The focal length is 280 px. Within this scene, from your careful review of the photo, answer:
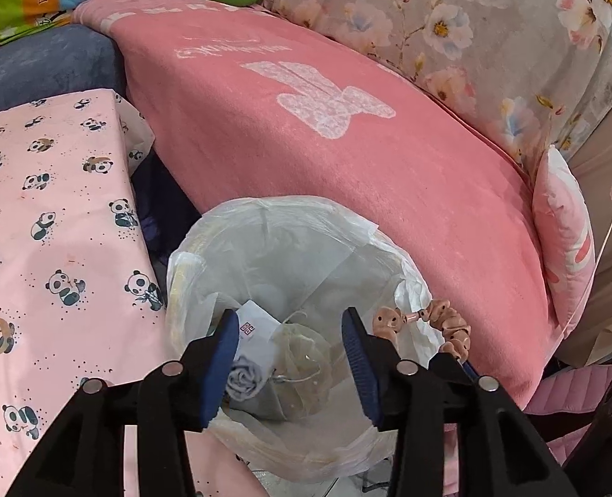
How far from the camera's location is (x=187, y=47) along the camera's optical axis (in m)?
0.367

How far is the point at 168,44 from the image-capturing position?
366 millimetres

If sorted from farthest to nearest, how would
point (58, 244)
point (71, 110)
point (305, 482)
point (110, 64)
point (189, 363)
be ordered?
point (110, 64)
point (71, 110)
point (58, 244)
point (305, 482)
point (189, 363)

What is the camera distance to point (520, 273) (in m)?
0.369

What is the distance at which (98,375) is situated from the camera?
140mm

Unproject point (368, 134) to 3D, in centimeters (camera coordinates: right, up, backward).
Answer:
(9.5, 16.9, -39.3)

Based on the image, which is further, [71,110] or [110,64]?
[110,64]

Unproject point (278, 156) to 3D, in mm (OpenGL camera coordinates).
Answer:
(-33, 113, -333)

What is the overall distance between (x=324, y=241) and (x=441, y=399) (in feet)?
0.865

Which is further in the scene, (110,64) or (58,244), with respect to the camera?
(110,64)

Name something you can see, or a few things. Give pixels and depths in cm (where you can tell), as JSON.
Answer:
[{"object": "grey-white cloth", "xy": [244, 378], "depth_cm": 31.1}, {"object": "pink panda-print cloth", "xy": [13, 241]}, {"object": "crumpled translucent wrapper", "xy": [304, 363], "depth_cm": 32.1}, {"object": "pink blanket", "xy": [334, 162], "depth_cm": 31.8}, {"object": "white paper slip", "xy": [253, 330], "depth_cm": 35.8}, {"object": "bin bag", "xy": [382, 240], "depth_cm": 30.3}]

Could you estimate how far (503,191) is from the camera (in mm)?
516

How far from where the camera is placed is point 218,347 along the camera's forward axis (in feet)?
0.300

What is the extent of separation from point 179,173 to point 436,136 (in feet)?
1.708

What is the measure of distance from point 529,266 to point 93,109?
0.752 meters

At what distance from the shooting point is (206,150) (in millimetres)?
400

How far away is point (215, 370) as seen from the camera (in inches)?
3.31

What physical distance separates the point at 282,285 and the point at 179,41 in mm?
475
